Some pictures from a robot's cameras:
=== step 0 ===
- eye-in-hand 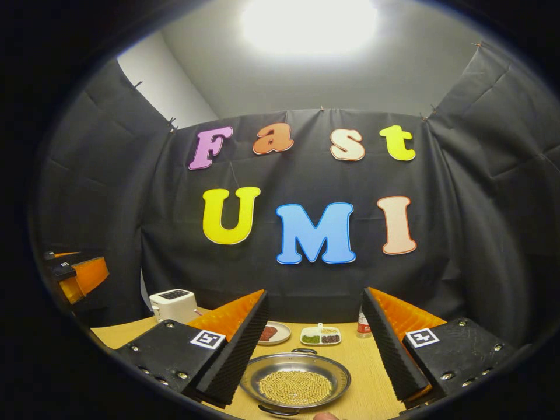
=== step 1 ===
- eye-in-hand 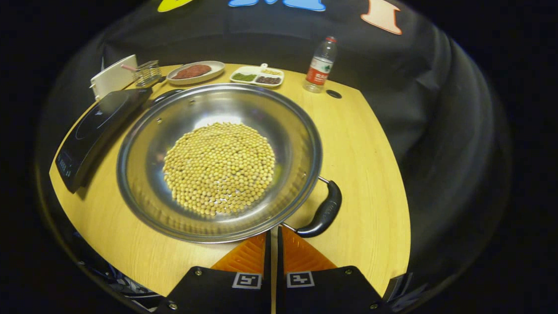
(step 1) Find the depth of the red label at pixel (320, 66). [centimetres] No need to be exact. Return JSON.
{"result_cm": 38}
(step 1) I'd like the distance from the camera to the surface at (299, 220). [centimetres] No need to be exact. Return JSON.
{"result_cm": 19}
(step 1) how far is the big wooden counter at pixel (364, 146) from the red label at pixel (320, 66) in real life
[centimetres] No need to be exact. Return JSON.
{"result_cm": 28}
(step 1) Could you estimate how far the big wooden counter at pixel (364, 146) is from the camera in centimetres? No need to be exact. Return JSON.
{"result_cm": 33}
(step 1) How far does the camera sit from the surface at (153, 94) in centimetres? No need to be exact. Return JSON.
{"result_cm": 33}
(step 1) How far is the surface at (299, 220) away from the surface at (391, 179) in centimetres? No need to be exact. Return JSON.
{"result_cm": 23}
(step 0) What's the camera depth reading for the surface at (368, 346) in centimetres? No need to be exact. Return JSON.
{"result_cm": 45}
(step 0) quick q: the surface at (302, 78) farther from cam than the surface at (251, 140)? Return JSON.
{"result": true}
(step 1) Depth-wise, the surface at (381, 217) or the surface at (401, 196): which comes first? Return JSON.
{"result": "surface at (381, 217)"}
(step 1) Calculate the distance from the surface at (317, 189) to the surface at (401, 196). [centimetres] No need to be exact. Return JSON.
{"result_cm": 20}
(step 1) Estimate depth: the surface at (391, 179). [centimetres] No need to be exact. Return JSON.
{"result_cm": 27}
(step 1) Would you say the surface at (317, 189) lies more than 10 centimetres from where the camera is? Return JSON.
{"result": true}
